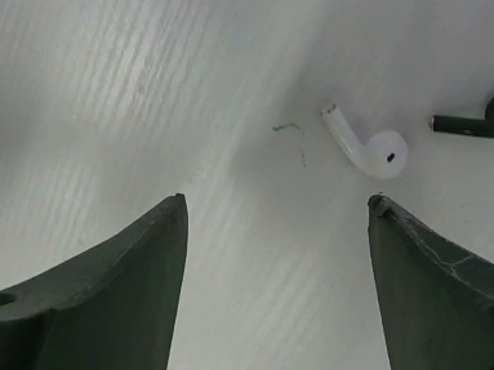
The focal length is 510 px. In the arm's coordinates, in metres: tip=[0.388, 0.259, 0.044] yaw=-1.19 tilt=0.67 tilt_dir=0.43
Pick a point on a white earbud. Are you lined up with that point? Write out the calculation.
White earbud: pixel (368, 146)
Spot straight below the gripper: (281, 177)
Offset right in the image ~ 0.030 m
Offset up in the image ~ 0.012 m
Image right, in the arm's axes = (cos(yaw), sin(yaw)) = (cos(-1.19), sin(-1.19)) = (0.372, -0.928)
Image up, in the arm's axes = (-sin(yaw), cos(yaw)) = (0.928, 0.372)
Move = offset right * image right + offset up * image up = 0.030 * (0.372, -0.928) + 0.012 * (0.928, 0.372) = (0.022, -0.023) m
Target = tip + move = (0.388, 0.259) + (0.022, -0.023) = (0.410, 0.236) m
Distance to move = sqrt(0.022**2 + (-0.023)**2) = 0.032 m
Lined up (within 0.02 m)? 0.032 >= 0.02, so no
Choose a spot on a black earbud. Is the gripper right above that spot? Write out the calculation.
Black earbud: pixel (490, 116)
Spot straight below the gripper: (281, 177)
Offset right in the image ~ 0.070 m
Offset up in the image ~ 0.024 m
Image right, in the arm's axes = (cos(yaw), sin(yaw)) = (cos(-1.19), sin(-1.19)) = (0.372, -0.928)
Image up, in the arm's axes = (-sin(yaw), cos(yaw)) = (0.928, 0.372)
Move = offset right * image right + offset up * image up = 0.070 * (0.372, -0.928) + 0.024 * (0.928, 0.372) = (0.048, -0.056) m
Target = tip + move = (0.388, 0.259) + (0.048, -0.056) = (0.436, 0.203) m
Distance to move = sqrt(0.048**2 + (-0.056)**2) = 0.074 m
Lined up (within 0.02 m)? 0.074 >= 0.02, so no
